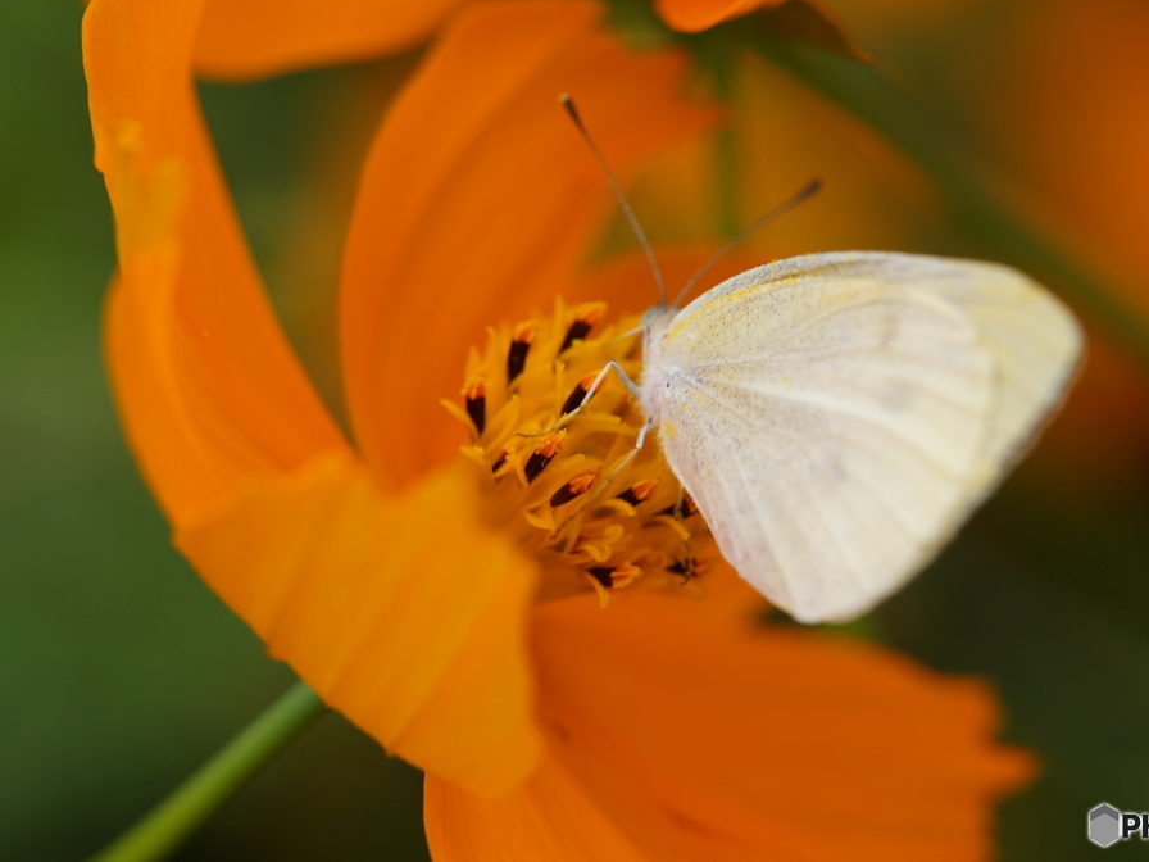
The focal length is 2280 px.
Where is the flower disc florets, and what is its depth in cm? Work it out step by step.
Position in the image: (578, 457)
Edge pixels: (509, 325), (644, 585)
Apparent size = sqrt((644 - 509)^2 + (585 - 325)^2) = 293 px
Actual size: about 1.7 cm
Depth = focal length * actual size / apparent size = 2280 * 1.7 / 293 = 13.2 cm
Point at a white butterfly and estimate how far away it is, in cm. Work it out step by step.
Position in the image: (844, 407)
Edge pixels: (557, 426), (1073, 371)
Apparent size = sqrt((1073 - 557)^2 + (426 - 371)^2) = 519 px
Actual size: about 2.9 cm
Depth = focal length * actual size / apparent size = 2280 * 2.9 / 519 = 12.7 cm
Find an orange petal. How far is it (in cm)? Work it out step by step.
Position in the image: (766, 738)
Edge pixels: (545, 690), (1018, 785)
Apparent size = sqrt((1018 - 545)^2 + (785 - 690)^2) = 482 px
Actual size: about 2.9 cm
Depth = focal length * actual size / apparent size = 2280 * 2.9 / 482 = 13.7 cm
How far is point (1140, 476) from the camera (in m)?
0.189
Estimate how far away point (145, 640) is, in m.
0.157
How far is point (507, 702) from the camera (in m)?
0.104
